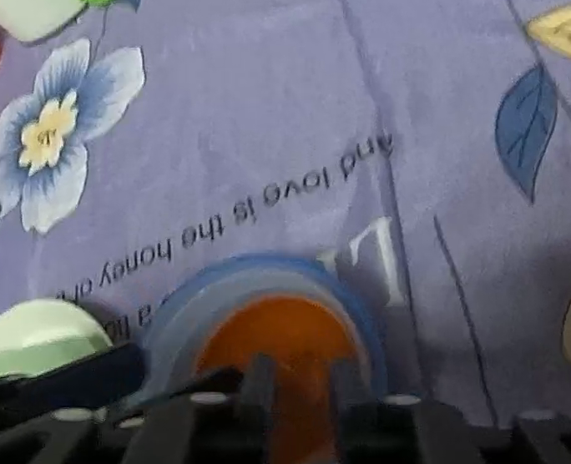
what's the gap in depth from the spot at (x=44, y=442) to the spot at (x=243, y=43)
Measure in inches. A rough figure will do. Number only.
11
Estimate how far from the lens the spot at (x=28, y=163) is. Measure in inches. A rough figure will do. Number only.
17
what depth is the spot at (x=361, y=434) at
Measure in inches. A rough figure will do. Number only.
4
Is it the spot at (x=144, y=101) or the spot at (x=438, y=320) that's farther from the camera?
spot at (x=144, y=101)
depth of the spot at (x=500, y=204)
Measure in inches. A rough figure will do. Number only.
9
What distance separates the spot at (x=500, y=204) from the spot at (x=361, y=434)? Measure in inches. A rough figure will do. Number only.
6
